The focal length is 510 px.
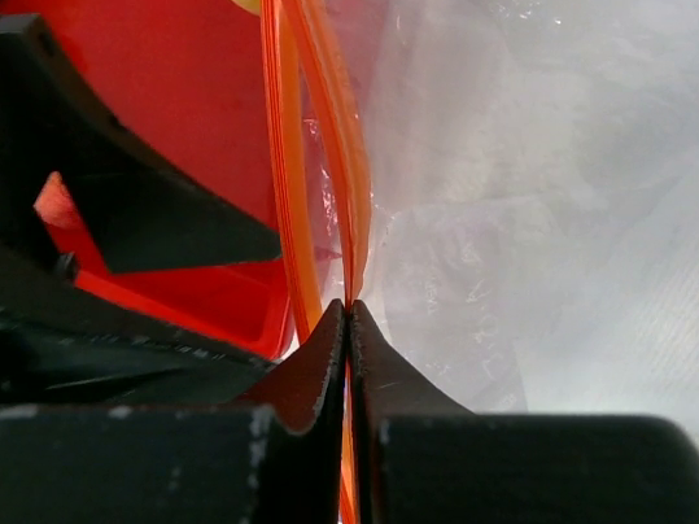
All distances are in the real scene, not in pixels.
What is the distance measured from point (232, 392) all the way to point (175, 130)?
0.888 feet

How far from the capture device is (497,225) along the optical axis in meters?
0.295

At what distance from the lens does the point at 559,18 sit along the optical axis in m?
0.274

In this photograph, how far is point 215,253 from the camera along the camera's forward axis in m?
0.223

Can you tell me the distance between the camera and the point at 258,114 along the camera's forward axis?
1.144 ft

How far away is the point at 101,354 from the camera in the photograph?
138mm

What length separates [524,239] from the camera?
29.0cm

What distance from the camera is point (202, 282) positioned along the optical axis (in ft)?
1.156

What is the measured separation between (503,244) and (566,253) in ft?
0.112

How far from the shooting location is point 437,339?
0.315 meters

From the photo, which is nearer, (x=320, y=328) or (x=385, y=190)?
(x=320, y=328)

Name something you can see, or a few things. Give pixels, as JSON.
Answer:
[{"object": "clear zip-top bag", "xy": [550, 227]}]

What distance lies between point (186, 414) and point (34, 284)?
11.8cm

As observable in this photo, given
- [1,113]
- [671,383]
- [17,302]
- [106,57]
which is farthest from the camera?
[106,57]

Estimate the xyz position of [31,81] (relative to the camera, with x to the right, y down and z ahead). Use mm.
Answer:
(-106, -60, 170)

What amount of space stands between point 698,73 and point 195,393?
27.5cm

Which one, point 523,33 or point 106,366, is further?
point 523,33

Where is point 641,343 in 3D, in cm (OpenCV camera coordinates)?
(15.7, 4.4, 27.0)
